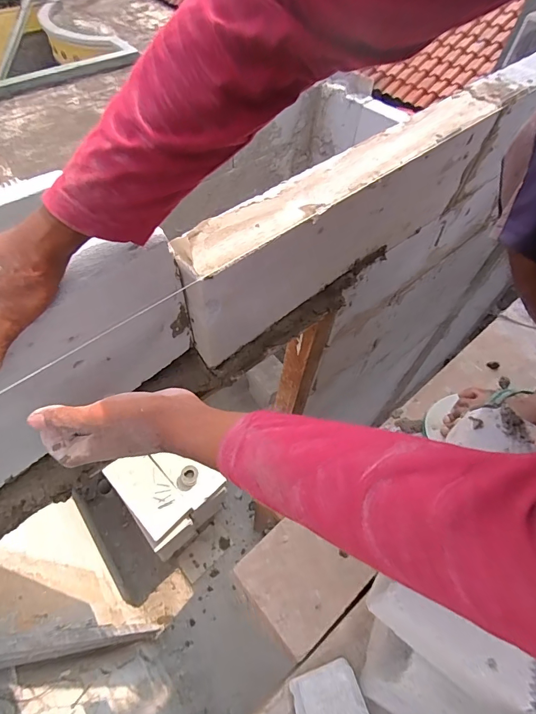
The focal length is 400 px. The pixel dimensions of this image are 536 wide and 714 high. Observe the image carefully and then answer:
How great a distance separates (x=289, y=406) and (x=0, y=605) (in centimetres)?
69.0

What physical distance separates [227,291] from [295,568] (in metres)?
0.35

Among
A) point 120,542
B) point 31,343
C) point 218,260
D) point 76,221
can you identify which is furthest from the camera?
point 120,542

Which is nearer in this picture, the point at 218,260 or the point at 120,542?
the point at 218,260

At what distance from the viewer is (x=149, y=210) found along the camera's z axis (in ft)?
1.00

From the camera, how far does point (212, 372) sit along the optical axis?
1.819ft

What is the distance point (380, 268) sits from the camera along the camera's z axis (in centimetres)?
75.6

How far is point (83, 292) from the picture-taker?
34.0 centimetres

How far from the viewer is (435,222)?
789 millimetres

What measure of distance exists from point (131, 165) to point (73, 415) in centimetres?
20.6

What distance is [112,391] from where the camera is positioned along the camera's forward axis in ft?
1.54

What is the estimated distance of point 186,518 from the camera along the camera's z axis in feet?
6.10

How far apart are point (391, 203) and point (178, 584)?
2226 mm

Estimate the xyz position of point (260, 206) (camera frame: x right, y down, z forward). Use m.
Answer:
(-0.010, -0.185, 0.464)

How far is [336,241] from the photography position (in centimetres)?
54.6

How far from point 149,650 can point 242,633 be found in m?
0.47

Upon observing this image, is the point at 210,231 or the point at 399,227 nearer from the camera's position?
the point at 210,231

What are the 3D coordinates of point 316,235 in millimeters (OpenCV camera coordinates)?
(59, -158, 495)

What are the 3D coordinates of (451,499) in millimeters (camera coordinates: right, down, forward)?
(89, 68, 211)

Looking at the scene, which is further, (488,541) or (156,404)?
(156,404)

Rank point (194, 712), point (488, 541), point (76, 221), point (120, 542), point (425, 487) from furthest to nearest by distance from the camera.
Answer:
point (120, 542) > point (194, 712) > point (76, 221) > point (425, 487) > point (488, 541)

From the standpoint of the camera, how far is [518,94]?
2.113ft

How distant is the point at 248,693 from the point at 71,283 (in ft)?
7.73
